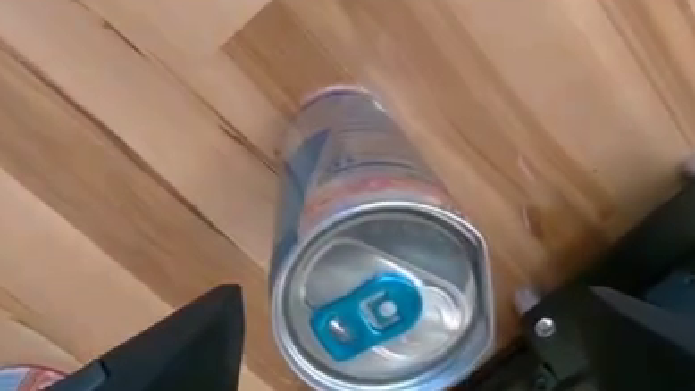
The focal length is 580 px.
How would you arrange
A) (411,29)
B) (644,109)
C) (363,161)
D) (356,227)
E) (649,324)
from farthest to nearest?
1. (644,109)
2. (411,29)
3. (363,161)
4. (356,227)
5. (649,324)

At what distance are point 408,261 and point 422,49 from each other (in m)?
0.137

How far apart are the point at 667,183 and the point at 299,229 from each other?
0.220 m

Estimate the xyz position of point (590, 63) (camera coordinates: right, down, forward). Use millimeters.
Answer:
(107, -58, 251)

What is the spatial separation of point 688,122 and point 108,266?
275 mm

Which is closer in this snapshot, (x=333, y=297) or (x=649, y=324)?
(x=649, y=324)

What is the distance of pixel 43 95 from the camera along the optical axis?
9.21 inches

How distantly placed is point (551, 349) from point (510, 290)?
0.034 m

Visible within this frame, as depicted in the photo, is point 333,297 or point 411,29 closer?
point 333,297

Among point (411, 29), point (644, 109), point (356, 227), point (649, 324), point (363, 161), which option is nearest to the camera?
point (649, 324)

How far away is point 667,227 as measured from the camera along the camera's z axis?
0.256 m

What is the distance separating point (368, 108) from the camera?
0.229 meters

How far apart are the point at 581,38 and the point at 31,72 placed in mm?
226

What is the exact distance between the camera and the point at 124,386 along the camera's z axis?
66mm

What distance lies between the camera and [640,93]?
25.8 cm

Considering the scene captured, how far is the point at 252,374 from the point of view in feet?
0.947

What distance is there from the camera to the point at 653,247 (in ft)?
0.850

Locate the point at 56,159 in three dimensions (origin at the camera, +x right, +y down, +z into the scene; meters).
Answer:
(-0.120, -0.015, 0.243)

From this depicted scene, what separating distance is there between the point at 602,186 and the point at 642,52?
6.3cm

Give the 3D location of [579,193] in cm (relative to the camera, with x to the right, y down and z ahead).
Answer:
(11.1, -0.1, 27.2)

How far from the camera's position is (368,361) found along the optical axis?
0.134 m

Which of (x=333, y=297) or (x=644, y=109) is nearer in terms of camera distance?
(x=333, y=297)

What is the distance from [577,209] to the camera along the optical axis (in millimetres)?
275
